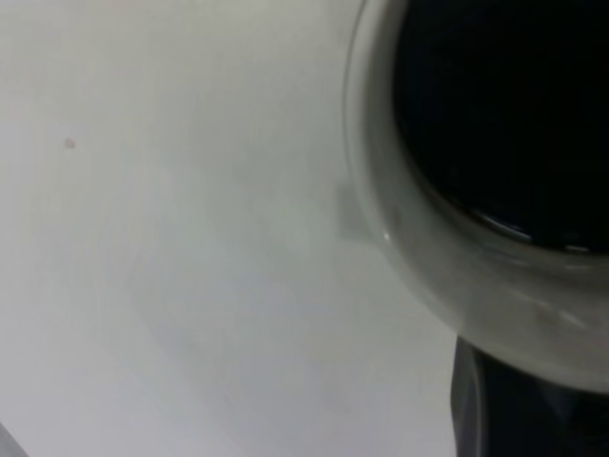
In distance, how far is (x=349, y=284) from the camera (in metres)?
0.213

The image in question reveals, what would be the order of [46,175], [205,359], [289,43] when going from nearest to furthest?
[289,43] → [46,175] → [205,359]

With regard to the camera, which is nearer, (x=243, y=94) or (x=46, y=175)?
(x=243, y=94)

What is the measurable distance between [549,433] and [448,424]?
0.155 metres

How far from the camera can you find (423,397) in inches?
8.95

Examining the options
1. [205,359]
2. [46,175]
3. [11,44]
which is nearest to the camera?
[11,44]

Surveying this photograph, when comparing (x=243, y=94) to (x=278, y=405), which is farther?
(x=278, y=405)

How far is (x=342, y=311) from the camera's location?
220 mm

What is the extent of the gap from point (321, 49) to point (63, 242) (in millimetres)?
142

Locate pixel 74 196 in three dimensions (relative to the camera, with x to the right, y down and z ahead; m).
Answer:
(-0.095, -0.016, 0.236)

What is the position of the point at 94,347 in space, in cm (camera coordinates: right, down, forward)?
(-10.1, 5.2, 27.5)

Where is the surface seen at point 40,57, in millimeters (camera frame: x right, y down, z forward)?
(-97, -64, 212)

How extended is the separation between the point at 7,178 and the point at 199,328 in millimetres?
100

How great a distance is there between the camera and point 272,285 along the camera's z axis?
0.224m

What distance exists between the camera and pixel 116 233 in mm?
239

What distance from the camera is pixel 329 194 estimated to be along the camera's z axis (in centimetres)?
20.0

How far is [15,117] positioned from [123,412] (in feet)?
0.490

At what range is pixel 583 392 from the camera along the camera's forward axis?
11.5 cm

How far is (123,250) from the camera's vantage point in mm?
242

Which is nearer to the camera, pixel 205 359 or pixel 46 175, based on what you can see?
pixel 46 175

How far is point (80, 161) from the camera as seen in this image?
22.7 cm

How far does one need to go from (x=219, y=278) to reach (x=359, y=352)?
0.204 feet

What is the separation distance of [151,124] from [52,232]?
0.248ft
